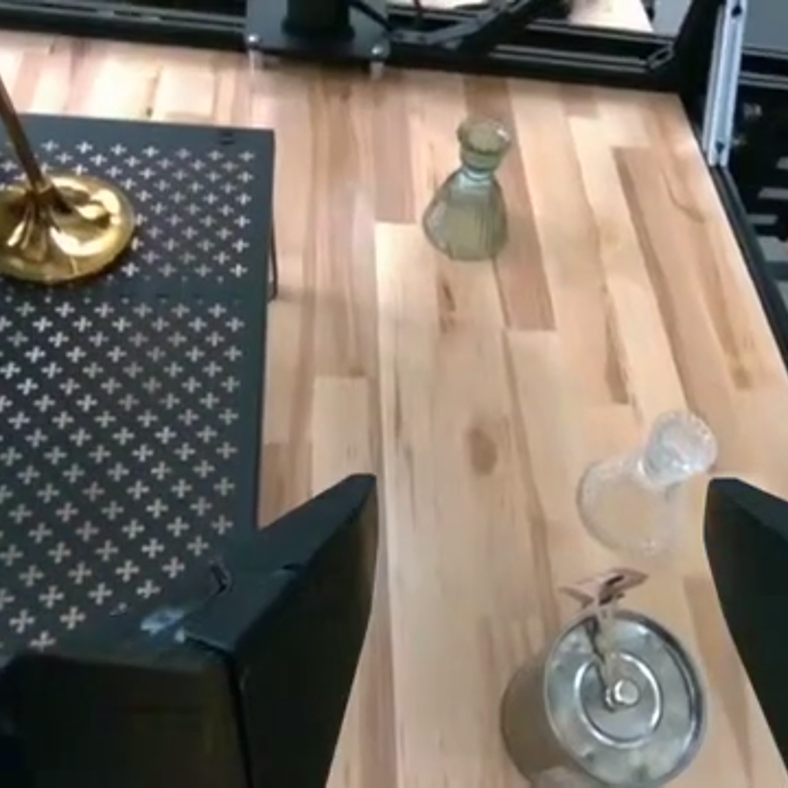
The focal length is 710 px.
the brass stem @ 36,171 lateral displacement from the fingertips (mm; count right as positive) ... -205
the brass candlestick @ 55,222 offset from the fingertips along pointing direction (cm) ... 22.8
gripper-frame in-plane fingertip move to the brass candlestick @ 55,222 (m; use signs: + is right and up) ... [-0.205, 0.023]
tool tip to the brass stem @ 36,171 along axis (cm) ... 22.1
